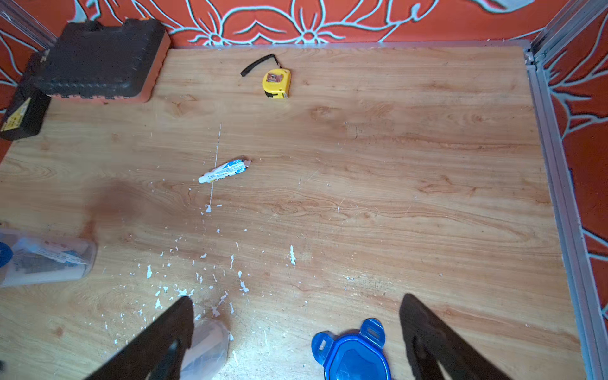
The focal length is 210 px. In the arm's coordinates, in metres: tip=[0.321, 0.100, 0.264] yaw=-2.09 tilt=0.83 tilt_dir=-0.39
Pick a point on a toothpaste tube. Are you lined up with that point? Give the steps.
Toothpaste tube: at (223, 171)
Going straight down, the gripper lands at: (321, 281)
Error right in the image: about -0.173 m
Error up in the image: about 0.171 m
Image right, in the arm's axes = (cos(yaw), sin(yaw)) = (cos(-2.09), sin(-2.09)) = (-0.496, -0.868)
Image up, in the arm's axes = (-sin(yaw), cos(yaw)) = (0.868, -0.496)
Move = error right * image right + error up * image up = -0.173 * (-0.496, -0.868) + 0.171 * (0.868, -0.496) = (0.234, 0.065) m
Goal = tip + move = (0.321, 0.100) + (0.234, 0.065) = (0.555, 0.165) m
Length of the move = sqrt(0.234^2 + 0.065^2) = 0.243 m
Lined up (within 0.02 m)? 0.243 >= 0.02, so no
